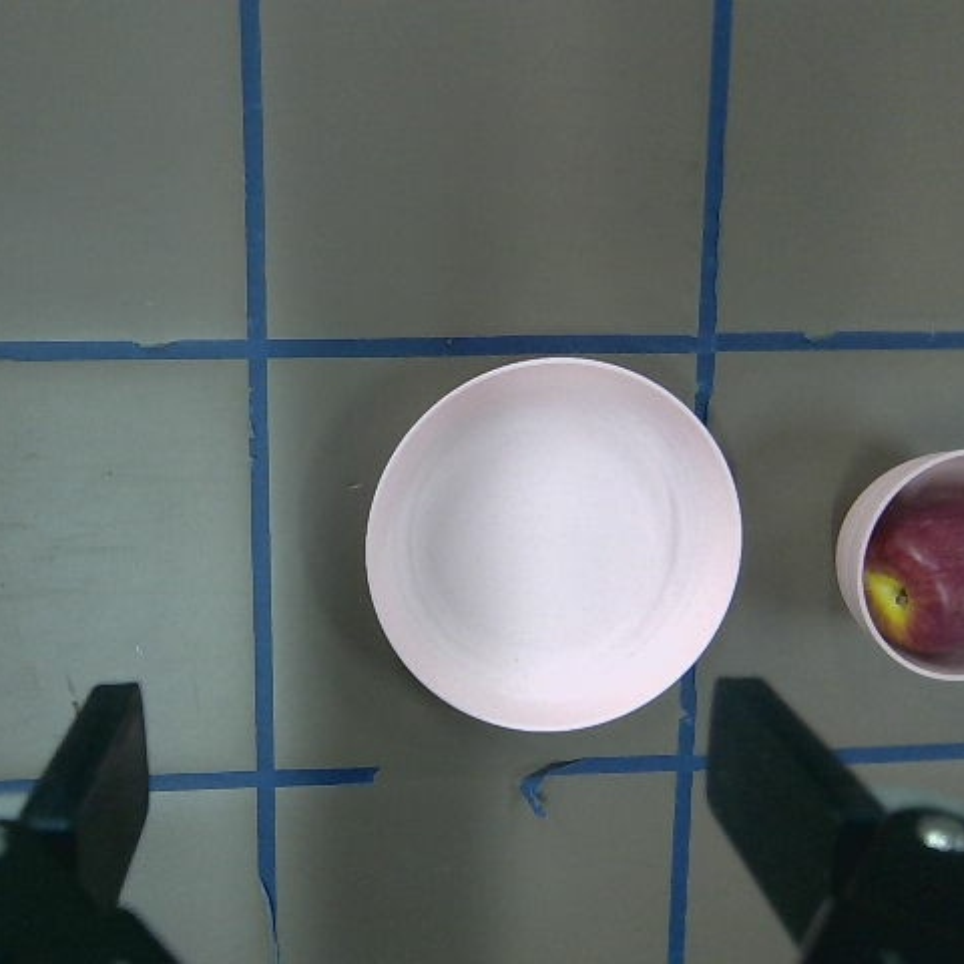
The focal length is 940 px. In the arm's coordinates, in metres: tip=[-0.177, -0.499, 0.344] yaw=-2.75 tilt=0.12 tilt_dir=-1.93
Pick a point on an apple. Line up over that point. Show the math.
Apple: at (924, 561)
Where the gripper would land: (343, 474)
Gap right in the picture ≈ 0.282 m
Gap up in the picture ≈ -0.042 m
Picture right, in the arm's axes = (cos(yaw), sin(yaw)) = (cos(-2.75), sin(-2.75)) = (-0.924, -0.382)
Picture up, in the arm's axes = (-sin(yaw), cos(yaw)) = (0.382, -0.924)
Move = gap right * picture right + gap up * picture up = 0.282 * (-0.924, -0.382) + (-0.042) * (0.382, -0.924) = (-0.277, -0.069) m
Target = tip + move = (-0.177, -0.499) + (-0.277, -0.069) = (-0.454, -0.568) m
Distance to move = sqrt((-0.277)^2 + (-0.069)^2) = 0.285 m
Already lined up (within 0.02 m)? 0.285 >= 0.02, so no
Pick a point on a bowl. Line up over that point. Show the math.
Bowl: at (553, 543)
Where the gripper would land: (343, 474)
Gap right in the picture ≈ 0.113 m
Gap up in the picture ≈ -0.039 m
Picture right, in the arm's axes = (cos(yaw), sin(yaw)) = (cos(-2.75), sin(-2.75)) = (-0.924, -0.382)
Picture up, in the arm's axes = (-sin(yaw), cos(yaw)) = (0.382, -0.924)
Move = gap right * picture right + gap up * picture up = 0.113 * (-0.924, -0.382) + (-0.039) * (0.382, -0.924) = (-0.119, -0.007) m
Target = tip + move = (-0.177, -0.499) + (-0.119, -0.007) = (-0.296, -0.506) m
Distance to move = sqrt((-0.119)^2 + (-0.007)^2) = 0.119 m
Already lined up (within 0.02 m)? 0.119 >= 0.02, so no
